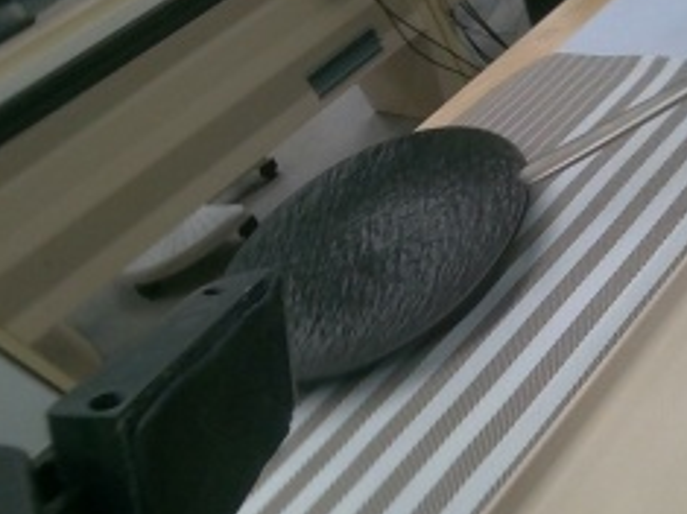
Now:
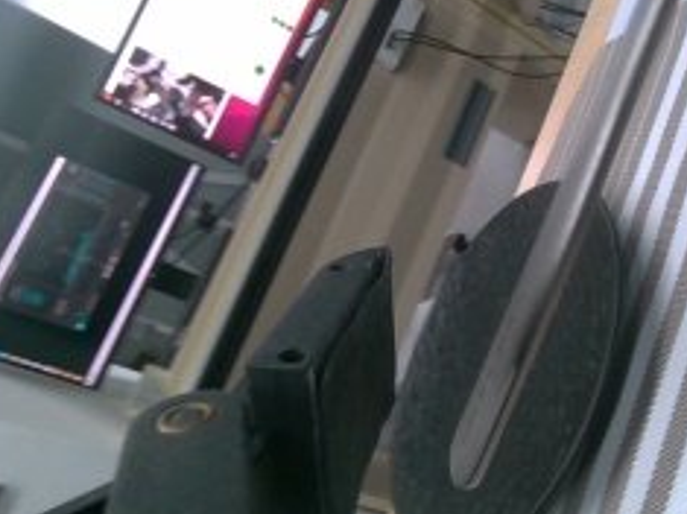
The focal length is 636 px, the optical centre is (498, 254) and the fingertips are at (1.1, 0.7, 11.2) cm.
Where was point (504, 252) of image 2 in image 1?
[403, 165]
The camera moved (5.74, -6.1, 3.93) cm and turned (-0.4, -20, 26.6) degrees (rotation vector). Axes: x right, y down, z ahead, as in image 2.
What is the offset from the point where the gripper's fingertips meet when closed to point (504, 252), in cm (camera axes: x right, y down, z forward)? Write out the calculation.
Same point in image 1: (403, 165)
Lens distortion: small
Without the rotation = (403, 165) rotated by (0.4, 20, -26.6) degrees = (588, 162)
Disparity in y = 162 − 252 = -90 px
Pixels from centre = 162 − 254 = -92 px
Depth = (focal length × move down − pixels from centre × move ahead) / disparity = (636 × (-6.1) − (-92) × 3.93) / (-90) = (-3879.6 − (-361.56)) / (-90) = -3518.04 / (-90) = 39.1 cm
Right of the camera = (x − centre x) × depth / focal length = (504 − 498) × 39.1 / 636 = 0.4 cm
Down from the camera = (y − centre y) × depth / focal length = (252 − 254) × 39.1 / 636 = -0.1 cm
From the fingertips = (right, down, depth) − fingertips = (0.4, -0.1, 39.1) − (1.1, 0.7, 11.2) = (-0.7, -0.8, 27.9) cm
Between the fingers? no
